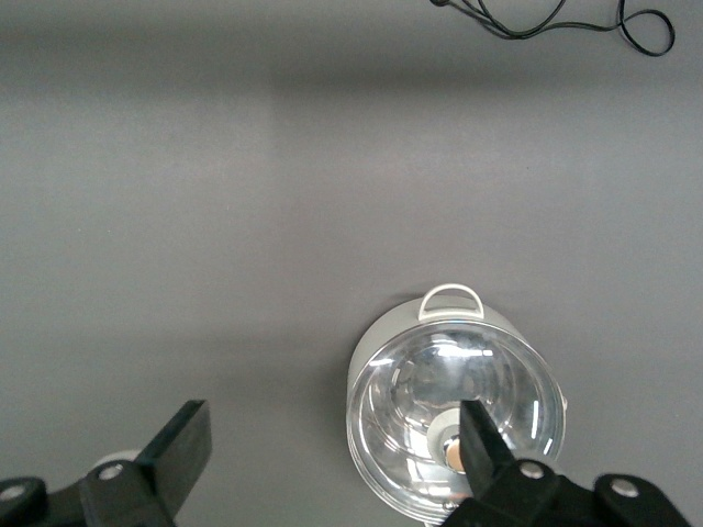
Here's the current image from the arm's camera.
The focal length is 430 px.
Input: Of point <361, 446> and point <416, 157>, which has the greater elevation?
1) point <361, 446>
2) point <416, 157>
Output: 1
